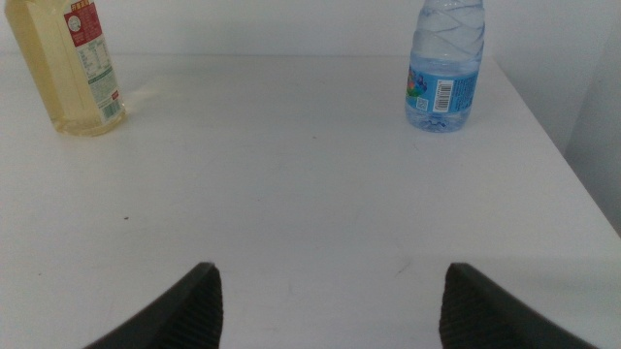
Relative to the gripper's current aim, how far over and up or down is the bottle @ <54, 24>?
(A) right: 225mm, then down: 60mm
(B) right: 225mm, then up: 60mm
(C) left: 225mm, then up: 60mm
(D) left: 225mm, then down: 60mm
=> C
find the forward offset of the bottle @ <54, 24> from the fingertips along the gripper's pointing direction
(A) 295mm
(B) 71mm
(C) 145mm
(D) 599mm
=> A
